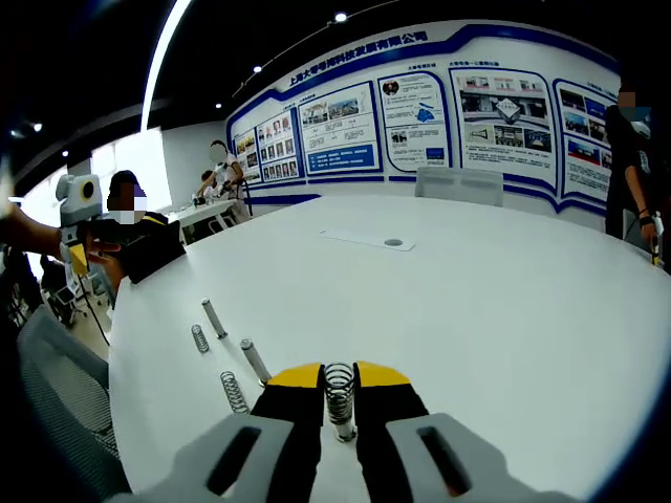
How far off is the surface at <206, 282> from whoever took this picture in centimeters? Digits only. 40.5
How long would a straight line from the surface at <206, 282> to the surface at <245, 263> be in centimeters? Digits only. 10.4
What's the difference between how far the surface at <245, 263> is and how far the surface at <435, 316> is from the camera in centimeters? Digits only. 22.5
